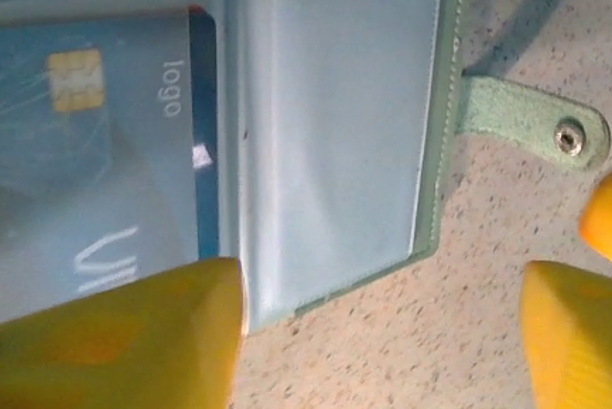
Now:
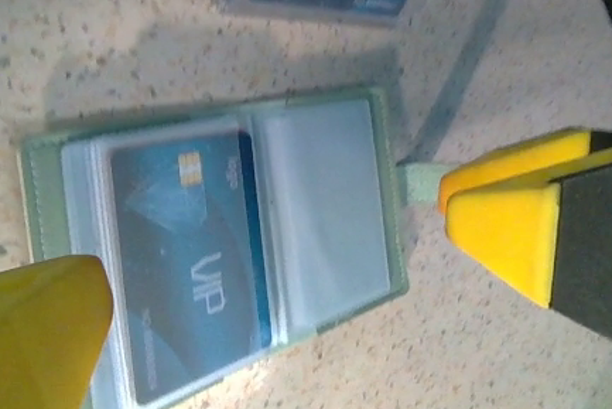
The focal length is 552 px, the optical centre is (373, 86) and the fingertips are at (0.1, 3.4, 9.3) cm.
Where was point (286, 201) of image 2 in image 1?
[271, 131]
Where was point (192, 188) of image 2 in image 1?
[82, 118]
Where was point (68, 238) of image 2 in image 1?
out of view
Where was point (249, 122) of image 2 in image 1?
out of view
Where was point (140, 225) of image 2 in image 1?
out of view
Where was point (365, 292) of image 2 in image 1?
[374, 257]
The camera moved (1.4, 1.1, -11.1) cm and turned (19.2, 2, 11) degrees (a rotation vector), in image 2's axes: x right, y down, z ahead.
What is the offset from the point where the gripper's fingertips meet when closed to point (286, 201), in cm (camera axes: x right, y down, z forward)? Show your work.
Same point in image 1: (271, 131)
Lens distortion: small
With the camera's turn undone = (271, 131) rotated by (-19.2, -2, -11) degrees = (271, 354)
Shift in y = 354 - 201 = 153 px
Pixels from centre = 354 - 86 = 268 px
Depth = (focal length * move down - pixels from centre * move ahead) / shift = (552 * 1.1 - 268 * (-11.1)) / 153 = (607.2 - (-2974.8)) / 153 = 3582 / 153 = 23.4 cm
Right of the camera = (x - centre x) * depth / focal length = (286 - 373) * 23.4 / 552 = -3.7 cm
Down from the camera = (y - centre y) * depth / focal length = (201 - 86) * 23.4 / 552 = 4.9 cm
Offset = (right, down, depth) - fingertips = (-3.7, 4.9, 23.4) - (0.1, 3.4, 9.3) = (-3.8, 1.5, 14.1) cm
If I closed now, would that point be between the fingertips? no
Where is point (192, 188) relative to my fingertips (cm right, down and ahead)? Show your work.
Same point in image 1: (82, 118)
Lens distortion: small
With the camera's turn undone = (82, 118) rotated by (-19.2, -2, -11) degrees = (58, 383)
Shift in y = 383 - 188 = 195 px
Pixels from centre = 383 - 86 = 297 px
Depth = (focal length * move down - pixels from centre * move ahead) / shift = (552 * 1.1 - 297 * (-11.1)) / 195 = (607.2 - (-3296.7)) / 195 = 3903.9 / 195 = 20.0 cm
Right of the camera = (x - centre x) * depth / focal length = (192 - 373) * 20.0 / 552 = -6.6 cm
Down from the camera = (y - centre y) * depth / focal length = (188 - 86) * 20.0 / 552 = 3.7 cm
Offset = (right, down, depth) - fingertips = (-6.6, 3.7, 20.0) - (0.1, 3.4, 9.3) = (-6.7, 0.3, 10.7) cm
If I closed now, would that point be between the fingertips? no
